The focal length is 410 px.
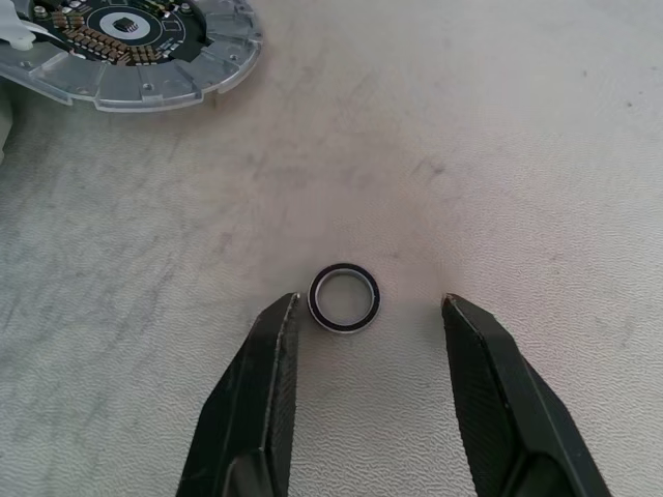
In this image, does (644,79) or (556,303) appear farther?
(644,79)

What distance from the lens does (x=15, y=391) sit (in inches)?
3.57

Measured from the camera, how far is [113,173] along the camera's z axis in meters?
0.117

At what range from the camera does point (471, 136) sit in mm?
138

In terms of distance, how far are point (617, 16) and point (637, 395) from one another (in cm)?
16.4

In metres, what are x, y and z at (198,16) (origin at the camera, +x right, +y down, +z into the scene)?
(-0.044, -0.080, 0.139)

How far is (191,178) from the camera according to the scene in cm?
12.0

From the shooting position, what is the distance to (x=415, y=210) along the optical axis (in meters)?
0.123

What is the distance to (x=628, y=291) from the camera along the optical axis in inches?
4.59

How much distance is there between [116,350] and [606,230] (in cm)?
14.3

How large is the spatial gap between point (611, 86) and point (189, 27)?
15.8cm

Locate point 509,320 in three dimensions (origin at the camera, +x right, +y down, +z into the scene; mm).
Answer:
(49, 20, 110)

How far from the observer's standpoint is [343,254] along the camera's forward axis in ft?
0.376

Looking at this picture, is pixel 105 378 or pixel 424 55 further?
pixel 424 55

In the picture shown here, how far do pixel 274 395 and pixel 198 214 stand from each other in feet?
0.208

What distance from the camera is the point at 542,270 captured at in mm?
117

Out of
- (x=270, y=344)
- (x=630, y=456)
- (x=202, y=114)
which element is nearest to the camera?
(x=270, y=344)

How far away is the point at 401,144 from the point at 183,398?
98 millimetres

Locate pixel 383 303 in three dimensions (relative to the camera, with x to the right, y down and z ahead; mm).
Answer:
(15, 15, 109)

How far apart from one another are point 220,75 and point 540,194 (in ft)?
0.353

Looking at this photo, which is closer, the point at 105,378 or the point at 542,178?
the point at 105,378

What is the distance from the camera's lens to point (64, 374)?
0.093 metres

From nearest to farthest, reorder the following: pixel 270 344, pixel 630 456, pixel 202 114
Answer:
pixel 270 344, pixel 630 456, pixel 202 114
